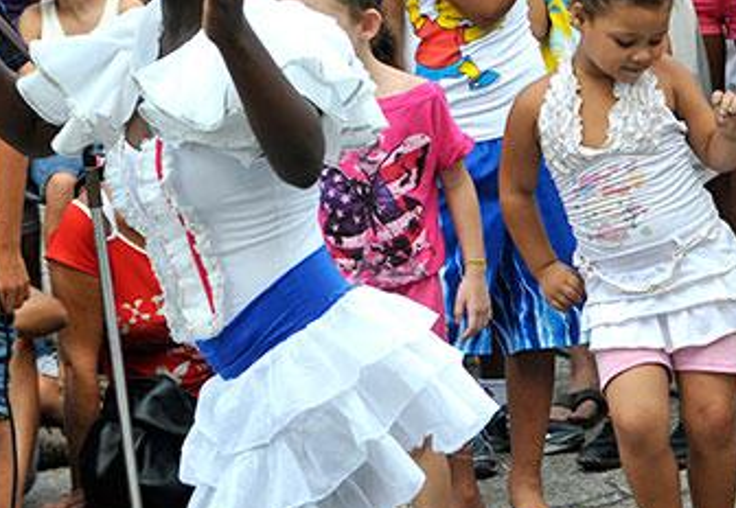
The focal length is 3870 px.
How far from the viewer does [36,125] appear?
720cm

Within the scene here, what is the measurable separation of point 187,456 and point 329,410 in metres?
0.49

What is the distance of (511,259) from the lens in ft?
36.2

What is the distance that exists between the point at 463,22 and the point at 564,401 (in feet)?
6.79

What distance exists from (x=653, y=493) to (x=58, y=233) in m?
3.57

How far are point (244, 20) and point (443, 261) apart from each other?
4.31 metres

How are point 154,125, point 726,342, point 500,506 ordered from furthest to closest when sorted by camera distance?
1. point 500,506
2. point 726,342
3. point 154,125

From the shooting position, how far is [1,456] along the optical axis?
1008 cm

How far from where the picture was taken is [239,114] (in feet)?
21.0

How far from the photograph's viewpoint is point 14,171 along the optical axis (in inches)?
403

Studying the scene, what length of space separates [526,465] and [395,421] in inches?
149

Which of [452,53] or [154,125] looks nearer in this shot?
[154,125]

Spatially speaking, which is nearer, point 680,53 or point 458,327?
point 458,327

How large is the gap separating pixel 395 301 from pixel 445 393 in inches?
9.3

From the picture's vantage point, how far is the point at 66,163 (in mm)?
13235

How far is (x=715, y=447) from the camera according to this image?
9.22 metres

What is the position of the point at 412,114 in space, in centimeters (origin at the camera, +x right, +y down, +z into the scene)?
(12, -36, 1000)

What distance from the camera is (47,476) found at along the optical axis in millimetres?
13294

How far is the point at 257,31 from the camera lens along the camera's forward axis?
657 cm

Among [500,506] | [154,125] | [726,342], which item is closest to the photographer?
[154,125]

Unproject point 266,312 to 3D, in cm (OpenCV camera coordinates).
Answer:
(-18, 10, 675)

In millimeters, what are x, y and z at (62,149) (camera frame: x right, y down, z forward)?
(-551, -188, 6981)

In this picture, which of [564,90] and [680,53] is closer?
[564,90]
